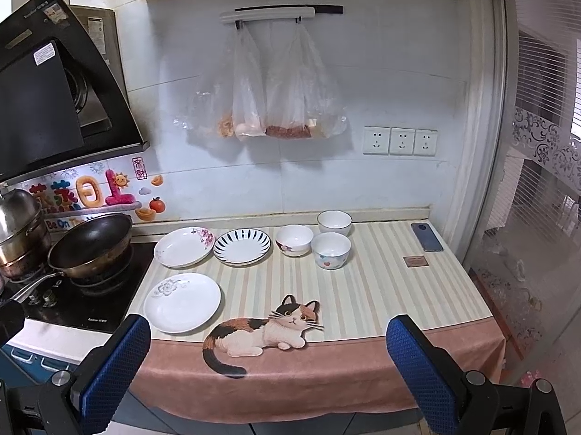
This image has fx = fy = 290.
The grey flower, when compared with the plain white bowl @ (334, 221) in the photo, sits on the left.
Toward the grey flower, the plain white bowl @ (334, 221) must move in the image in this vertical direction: down.
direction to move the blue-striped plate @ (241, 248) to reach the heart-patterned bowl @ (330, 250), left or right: right
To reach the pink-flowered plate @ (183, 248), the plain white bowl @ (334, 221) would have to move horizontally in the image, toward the left.
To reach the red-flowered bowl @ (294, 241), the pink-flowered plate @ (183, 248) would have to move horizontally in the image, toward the right.
